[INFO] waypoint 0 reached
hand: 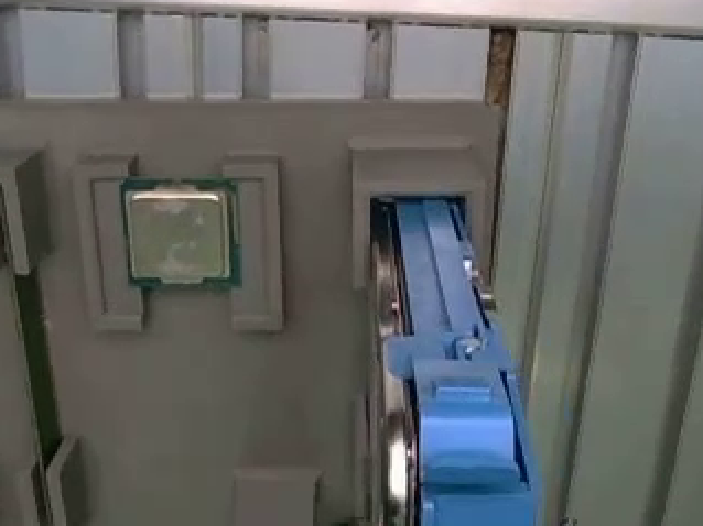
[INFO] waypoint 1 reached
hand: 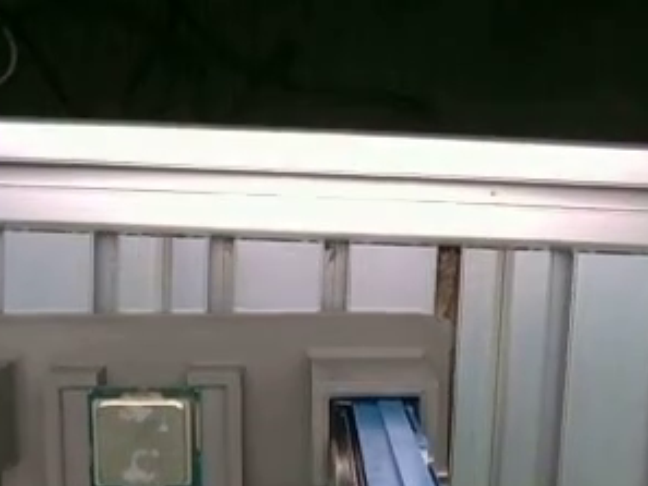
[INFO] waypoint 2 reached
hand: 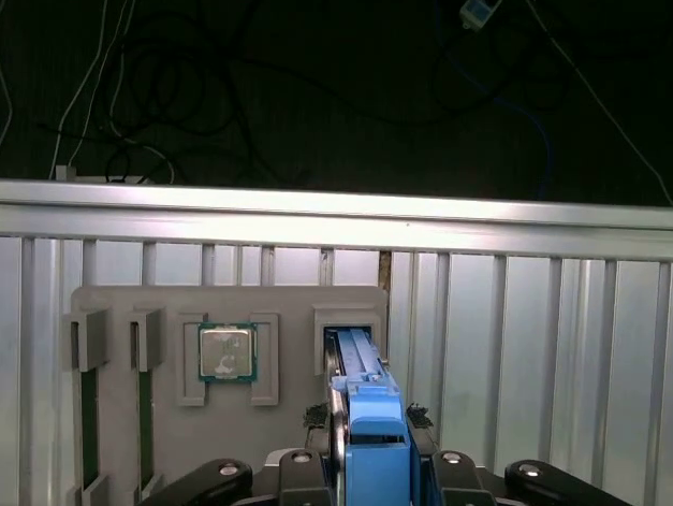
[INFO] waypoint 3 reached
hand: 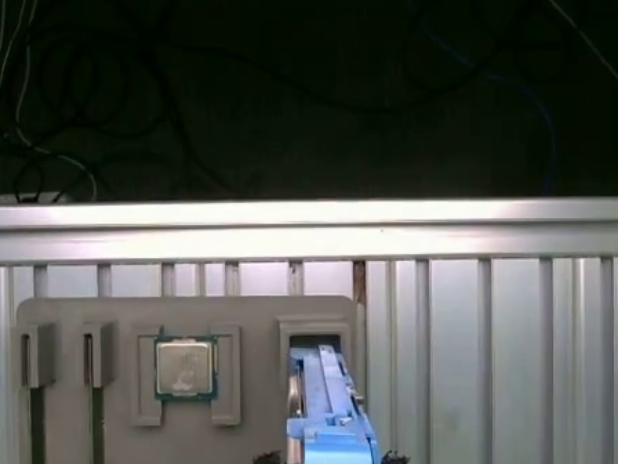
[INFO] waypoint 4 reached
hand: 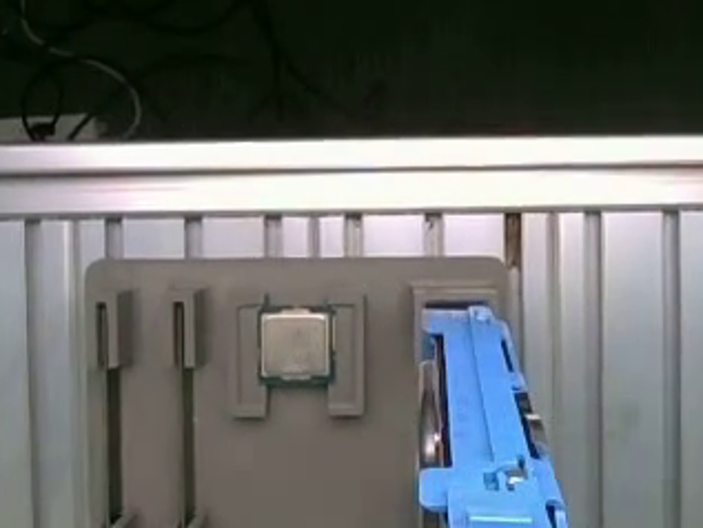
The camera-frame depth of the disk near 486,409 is 19.4 cm.
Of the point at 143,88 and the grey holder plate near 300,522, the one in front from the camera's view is the grey holder plate near 300,522.
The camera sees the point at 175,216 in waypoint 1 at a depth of 30.2 cm.
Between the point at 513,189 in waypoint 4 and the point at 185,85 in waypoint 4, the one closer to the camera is the point at 513,189 in waypoint 4.
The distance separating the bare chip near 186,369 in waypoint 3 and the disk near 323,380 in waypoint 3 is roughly 13.4 cm.
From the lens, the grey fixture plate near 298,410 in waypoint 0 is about 32.5 cm away.
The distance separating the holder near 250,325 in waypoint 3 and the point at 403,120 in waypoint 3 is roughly 94.4 cm.
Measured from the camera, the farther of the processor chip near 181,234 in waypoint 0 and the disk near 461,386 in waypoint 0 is the processor chip.
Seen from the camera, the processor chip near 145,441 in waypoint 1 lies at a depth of 28.8 cm.
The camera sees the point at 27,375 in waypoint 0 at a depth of 31.4 cm.
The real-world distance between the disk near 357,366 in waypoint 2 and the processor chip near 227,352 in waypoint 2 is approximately 11.5 cm.
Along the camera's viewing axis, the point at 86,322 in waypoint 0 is 31.1 cm out.
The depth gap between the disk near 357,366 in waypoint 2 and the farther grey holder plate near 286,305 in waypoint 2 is 9.4 cm.
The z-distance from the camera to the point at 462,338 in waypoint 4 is 24.8 cm.
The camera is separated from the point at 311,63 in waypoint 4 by 126.5 cm.
